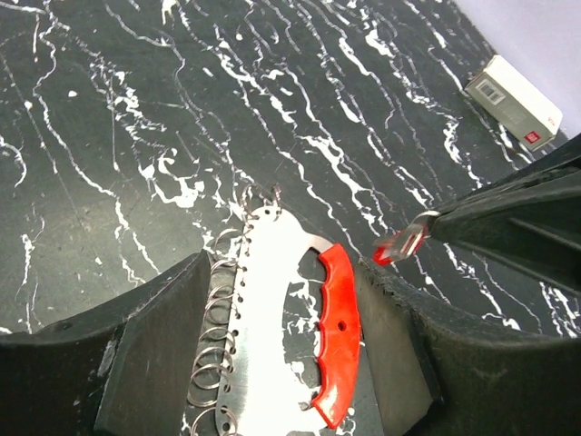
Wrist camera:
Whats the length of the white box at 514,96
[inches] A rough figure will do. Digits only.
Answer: 4
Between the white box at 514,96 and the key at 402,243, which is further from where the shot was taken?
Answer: white box
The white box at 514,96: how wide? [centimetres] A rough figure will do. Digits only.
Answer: 6
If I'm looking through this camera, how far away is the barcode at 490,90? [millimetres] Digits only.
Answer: 420
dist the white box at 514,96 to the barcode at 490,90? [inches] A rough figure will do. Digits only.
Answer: 1
